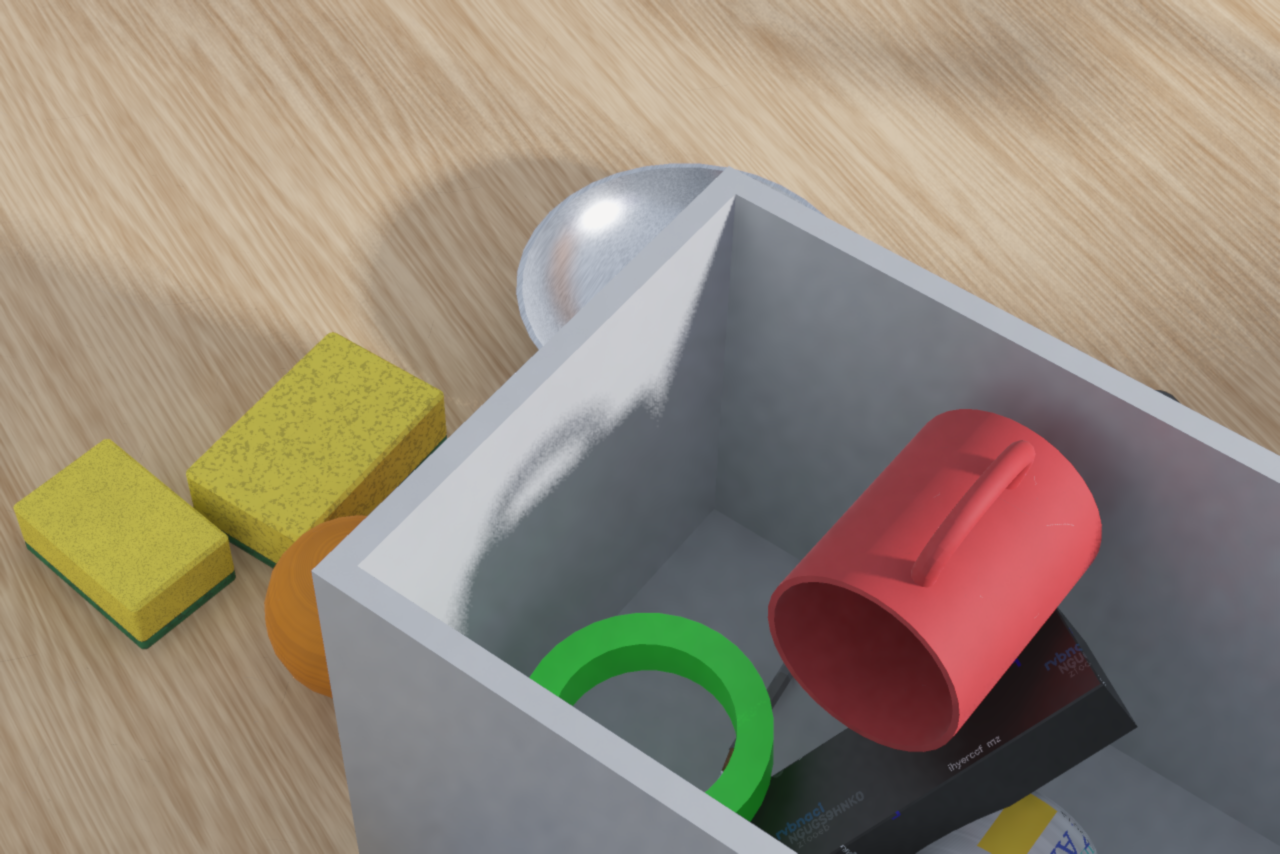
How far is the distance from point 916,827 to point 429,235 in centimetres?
46.8

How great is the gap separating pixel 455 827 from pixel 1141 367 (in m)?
0.475

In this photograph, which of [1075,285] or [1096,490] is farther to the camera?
[1075,285]

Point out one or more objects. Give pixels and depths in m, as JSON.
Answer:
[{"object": "mug", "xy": [936, 579], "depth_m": 0.821}]

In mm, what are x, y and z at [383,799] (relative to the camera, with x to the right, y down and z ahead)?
(-104, 151, 916)

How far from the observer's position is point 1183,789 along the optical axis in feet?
3.313

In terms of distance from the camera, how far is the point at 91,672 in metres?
1.043

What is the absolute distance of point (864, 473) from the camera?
100.6 cm

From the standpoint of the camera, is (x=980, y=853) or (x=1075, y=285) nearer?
(x=980, y=853)

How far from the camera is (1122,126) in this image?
1282 millimetres

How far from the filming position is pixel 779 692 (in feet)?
3.387

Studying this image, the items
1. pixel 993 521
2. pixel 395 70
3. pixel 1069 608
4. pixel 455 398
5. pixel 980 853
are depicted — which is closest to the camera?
pixel 993 521

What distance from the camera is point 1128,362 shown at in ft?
3.843

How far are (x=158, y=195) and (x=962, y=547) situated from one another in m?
0.579

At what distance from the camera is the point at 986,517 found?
84.6 centimetres

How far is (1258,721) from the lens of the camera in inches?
37.21

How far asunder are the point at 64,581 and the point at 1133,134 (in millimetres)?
635

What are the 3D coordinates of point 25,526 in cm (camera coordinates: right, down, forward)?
(-28.9, 4.7, 106.4)
